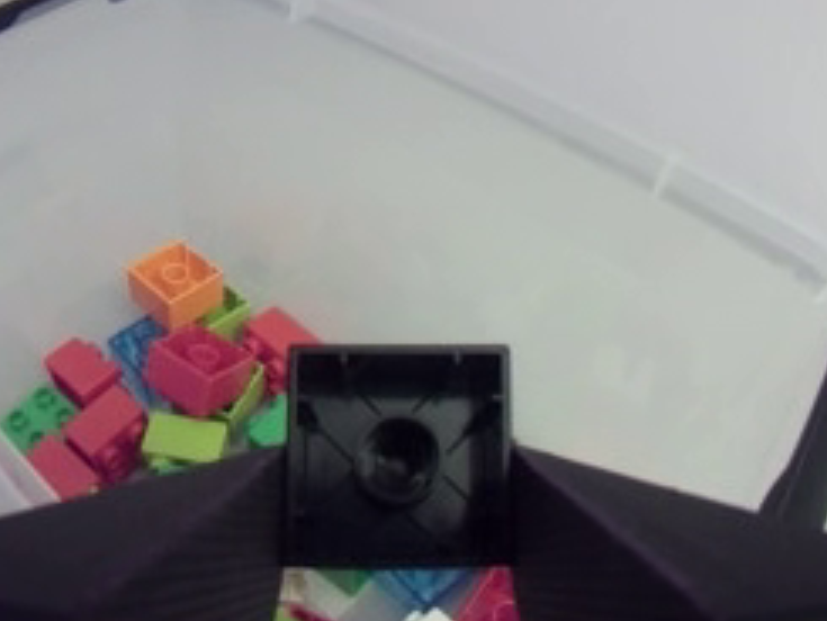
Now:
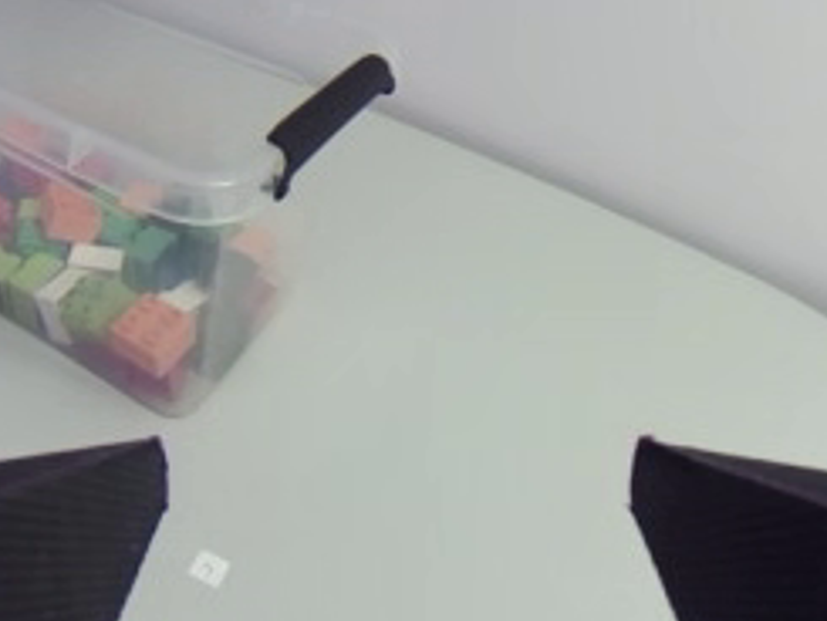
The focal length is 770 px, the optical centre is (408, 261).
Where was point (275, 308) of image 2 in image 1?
hidden
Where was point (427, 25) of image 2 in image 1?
[788, 108]
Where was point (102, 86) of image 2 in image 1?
[300, 217]
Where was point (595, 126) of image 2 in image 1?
out of view
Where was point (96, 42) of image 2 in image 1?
[288, 147]
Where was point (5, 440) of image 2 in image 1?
out of view
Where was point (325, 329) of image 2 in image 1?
out of view
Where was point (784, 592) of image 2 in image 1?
on the gripper
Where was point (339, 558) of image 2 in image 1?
out of view
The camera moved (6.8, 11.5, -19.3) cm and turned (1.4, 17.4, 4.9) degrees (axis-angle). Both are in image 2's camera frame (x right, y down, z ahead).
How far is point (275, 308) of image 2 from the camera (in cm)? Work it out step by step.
Match in image 1: hidden, so can't triangulate
Depth by eye ≈ 46.6 cm
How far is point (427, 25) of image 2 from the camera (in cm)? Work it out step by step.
Match in image 1: (788, 108)
Lens distortion: too large to triangulate
Depth by eye ≈ 66.0 cm
